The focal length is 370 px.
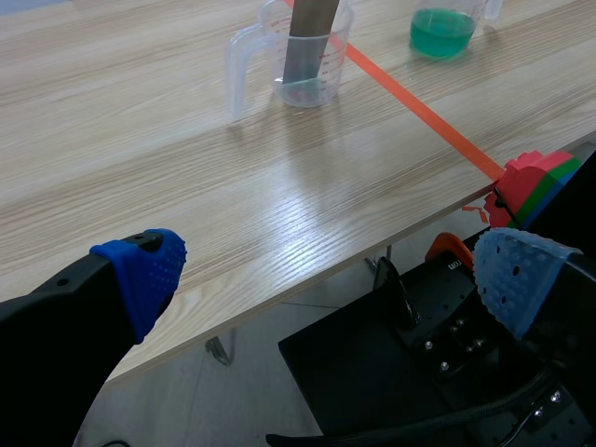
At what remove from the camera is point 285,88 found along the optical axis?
0.380m

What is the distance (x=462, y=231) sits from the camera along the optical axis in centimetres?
104.2

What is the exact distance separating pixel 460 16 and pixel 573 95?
157 millimetres

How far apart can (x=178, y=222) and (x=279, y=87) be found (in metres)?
0.178

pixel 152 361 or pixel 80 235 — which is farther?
pixel 80 235

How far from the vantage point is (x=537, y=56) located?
0.456 meters

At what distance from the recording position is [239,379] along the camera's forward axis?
0.907 metres

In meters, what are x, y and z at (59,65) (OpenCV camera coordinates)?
(-0.304, -0.209, 0.456)

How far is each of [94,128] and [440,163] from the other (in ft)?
1.185

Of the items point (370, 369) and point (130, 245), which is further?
point (370, 369)

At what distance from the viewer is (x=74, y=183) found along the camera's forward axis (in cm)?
34.5

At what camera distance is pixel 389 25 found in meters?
0.503

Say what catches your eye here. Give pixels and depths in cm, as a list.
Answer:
- tabletop [140, 158]: 36.3 cm
- green cup [443, 29]: 43.1 cm
- measuring cup [335, 57]: 35.6 cm

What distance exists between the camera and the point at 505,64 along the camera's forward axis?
1.466 ft

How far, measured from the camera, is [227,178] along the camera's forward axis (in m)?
0.348

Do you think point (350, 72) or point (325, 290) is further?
point (325, 290)

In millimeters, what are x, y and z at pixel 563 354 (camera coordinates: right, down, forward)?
(58, 27, 80)

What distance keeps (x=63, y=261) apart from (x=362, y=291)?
84.1 cm
